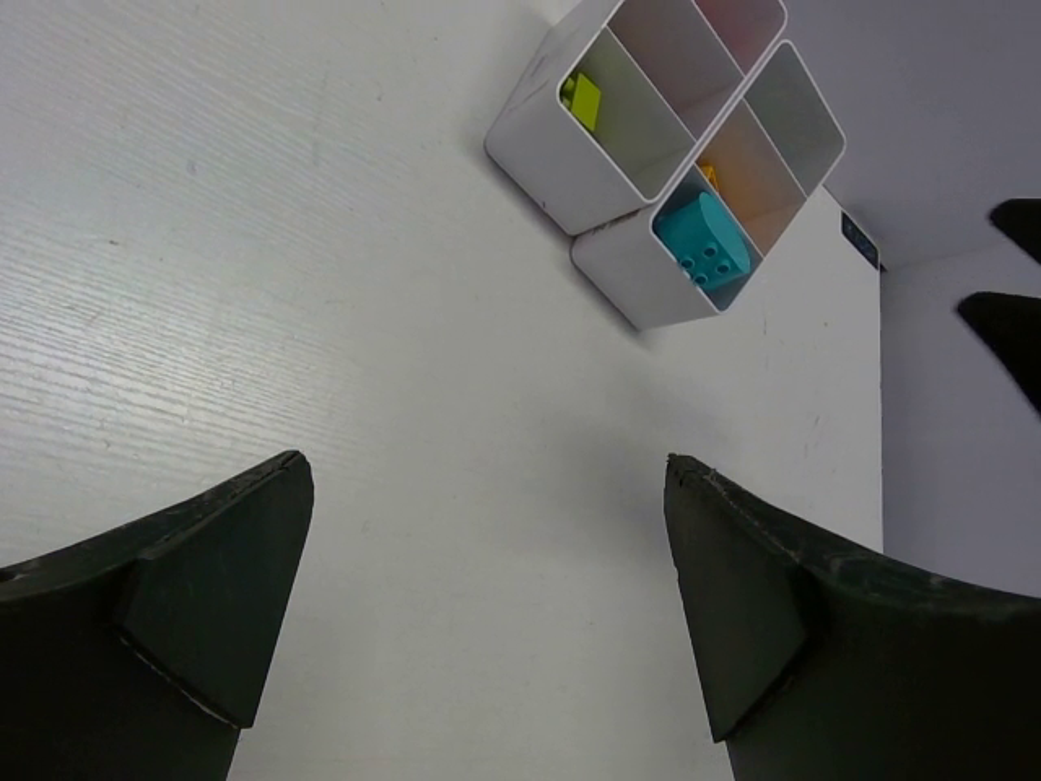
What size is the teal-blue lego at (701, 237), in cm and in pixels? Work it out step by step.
Physical span ~ 5.7 cm
Edge pixels: (681, 207), (730, 280)
Apparent span = sqrt((730 - 681)**2 + (280 - 207)**2) = 88 px
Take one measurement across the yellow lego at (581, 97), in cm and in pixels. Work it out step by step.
Physical span ~ 2.6 cm
Edge pixels: (566, 81), (597, 114)
Apparent span = sqrt((597 - 566)**2 + (114 - 81)**2) = 45 px
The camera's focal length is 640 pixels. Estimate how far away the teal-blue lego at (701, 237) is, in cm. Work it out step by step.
Depth = focal length * physical span / apparent span = 640 * 5.7 / 88 = 41.5 cm
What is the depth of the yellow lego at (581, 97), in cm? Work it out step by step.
Depth = focal length * physical span / apparent span = 640 * 2.6 / 45 = 37.0 cm
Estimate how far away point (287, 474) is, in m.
0.134
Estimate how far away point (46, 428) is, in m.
0.246
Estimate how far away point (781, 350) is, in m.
0.630
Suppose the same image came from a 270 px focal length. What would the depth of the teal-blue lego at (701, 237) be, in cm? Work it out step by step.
Depth = focal length * physical span / apparent span = 270 * 5.7 / 88 = 17.5 cm
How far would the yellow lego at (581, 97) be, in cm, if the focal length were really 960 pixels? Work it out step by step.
Depth = focal length * physical span / apparent span = 960 * 2.6 / 45 = 55.5 cm
